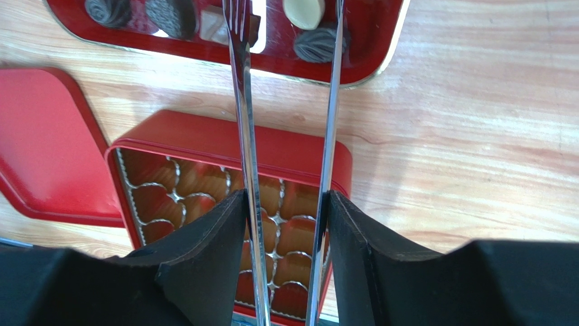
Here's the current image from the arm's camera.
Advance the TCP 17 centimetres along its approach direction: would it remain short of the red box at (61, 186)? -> No
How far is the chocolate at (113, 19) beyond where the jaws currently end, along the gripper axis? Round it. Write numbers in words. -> Twelve centimetres
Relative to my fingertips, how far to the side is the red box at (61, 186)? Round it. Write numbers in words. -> Left by twenty-seven centimetres
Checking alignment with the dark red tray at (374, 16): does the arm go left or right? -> Right
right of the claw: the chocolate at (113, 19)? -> No
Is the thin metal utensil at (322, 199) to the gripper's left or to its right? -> Right
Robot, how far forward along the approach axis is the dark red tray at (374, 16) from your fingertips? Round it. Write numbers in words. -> Ten centimetres
